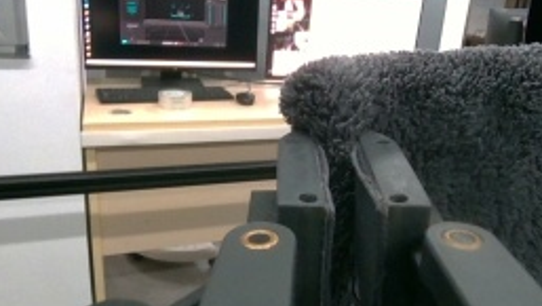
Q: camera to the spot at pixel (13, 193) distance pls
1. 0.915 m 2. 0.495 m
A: 1. 0.915 m
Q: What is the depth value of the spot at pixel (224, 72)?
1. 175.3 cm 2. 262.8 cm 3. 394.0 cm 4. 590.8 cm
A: 1. 175.3 cm
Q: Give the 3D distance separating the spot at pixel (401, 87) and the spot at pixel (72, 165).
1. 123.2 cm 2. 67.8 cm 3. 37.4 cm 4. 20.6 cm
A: 1. 123.2 cm
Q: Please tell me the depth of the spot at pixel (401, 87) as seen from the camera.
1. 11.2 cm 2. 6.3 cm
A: 1. 11.2 cm
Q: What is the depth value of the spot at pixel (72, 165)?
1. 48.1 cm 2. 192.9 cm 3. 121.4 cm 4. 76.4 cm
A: 3. 121.4 cm
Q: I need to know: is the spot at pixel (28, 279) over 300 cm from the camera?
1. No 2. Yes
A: 1. No
